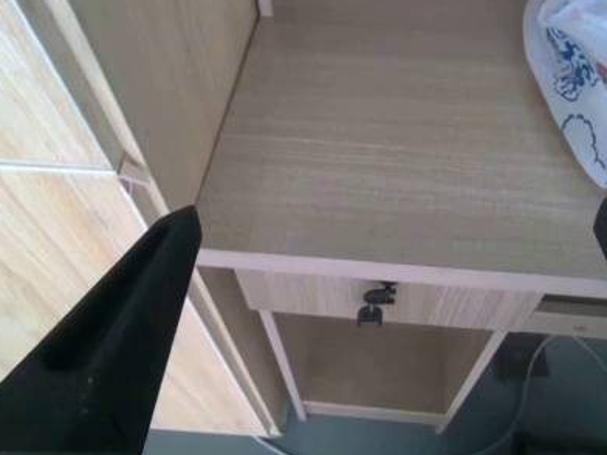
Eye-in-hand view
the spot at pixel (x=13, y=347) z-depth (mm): 645
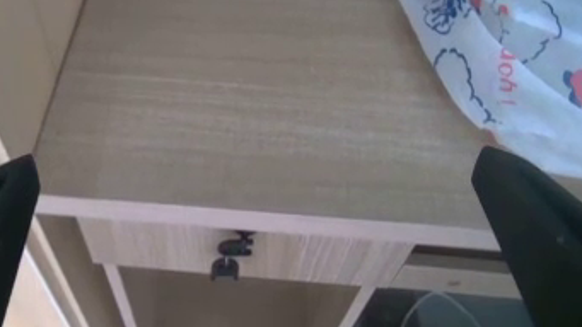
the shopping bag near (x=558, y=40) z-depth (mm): 422
